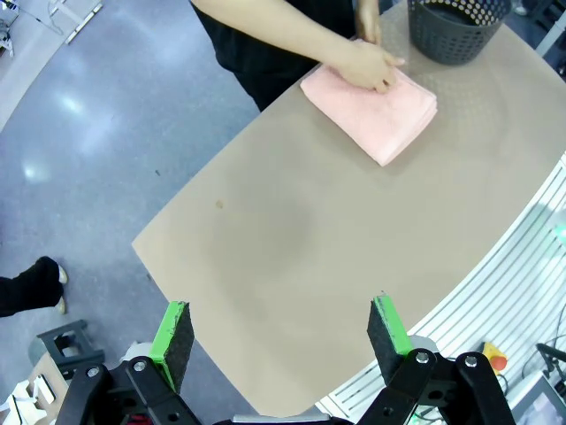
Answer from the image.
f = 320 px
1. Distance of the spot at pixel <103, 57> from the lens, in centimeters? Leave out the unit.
209.0
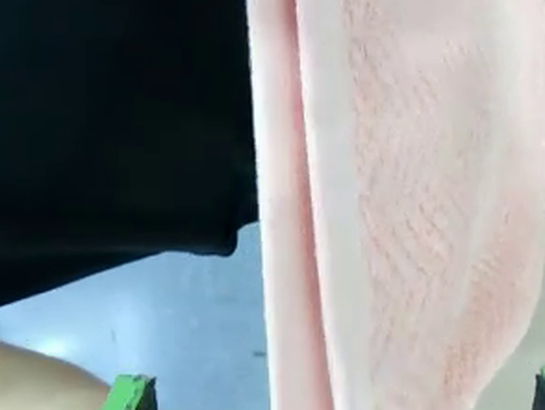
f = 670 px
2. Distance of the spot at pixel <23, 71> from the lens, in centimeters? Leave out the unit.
49.2
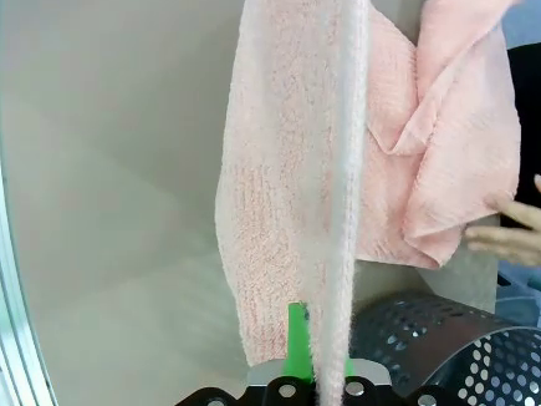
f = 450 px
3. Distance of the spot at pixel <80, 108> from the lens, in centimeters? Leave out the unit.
43.2
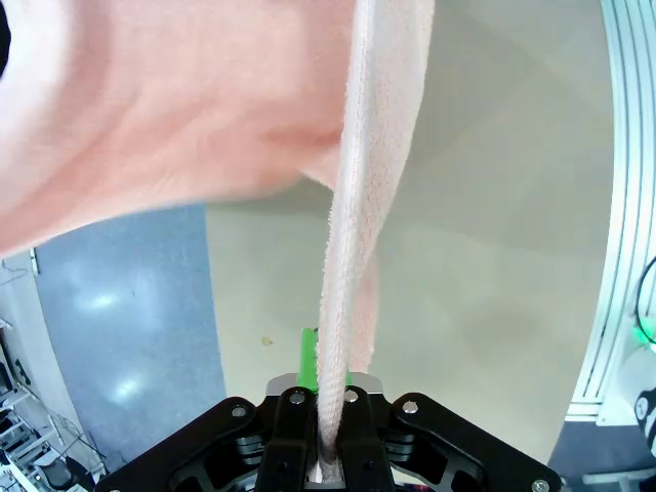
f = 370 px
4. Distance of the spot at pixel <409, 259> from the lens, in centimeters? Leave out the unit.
48.8
